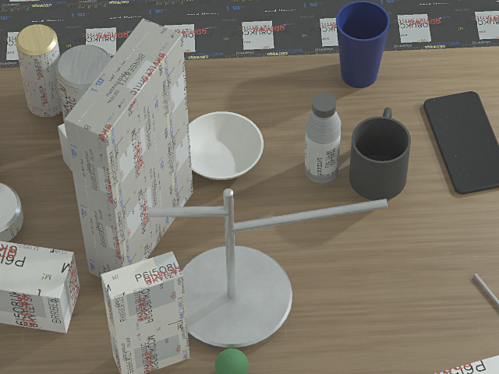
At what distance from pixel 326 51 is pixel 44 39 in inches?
48.39

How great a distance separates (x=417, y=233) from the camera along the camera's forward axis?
2.029m

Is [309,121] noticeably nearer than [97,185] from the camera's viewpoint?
No

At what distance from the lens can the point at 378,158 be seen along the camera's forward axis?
6.871ft

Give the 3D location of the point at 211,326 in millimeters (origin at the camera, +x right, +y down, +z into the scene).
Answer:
(-45, 167, 1936)

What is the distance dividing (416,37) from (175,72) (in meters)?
1.444

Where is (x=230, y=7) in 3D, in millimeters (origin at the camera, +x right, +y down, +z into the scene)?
(-39, -366, 3275)

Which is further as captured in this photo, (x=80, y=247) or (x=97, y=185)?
(x=80, y=247)

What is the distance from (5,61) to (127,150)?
1443 mm

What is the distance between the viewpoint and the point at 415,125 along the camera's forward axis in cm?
213.1

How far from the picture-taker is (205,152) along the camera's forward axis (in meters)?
2.104

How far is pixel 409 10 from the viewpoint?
326.5 cm

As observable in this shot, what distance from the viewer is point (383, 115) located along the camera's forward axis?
2.051 m

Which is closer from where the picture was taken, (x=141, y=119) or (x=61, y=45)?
(x=141, y=119)

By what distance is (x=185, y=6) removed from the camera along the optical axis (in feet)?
10.755

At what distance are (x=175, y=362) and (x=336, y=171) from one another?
0.342 metres

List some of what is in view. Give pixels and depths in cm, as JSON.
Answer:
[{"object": "mug", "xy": [380, 157], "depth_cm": 209.5}, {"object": "can", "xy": [39, 68], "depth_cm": 206.0}]

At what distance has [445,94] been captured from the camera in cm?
216.2
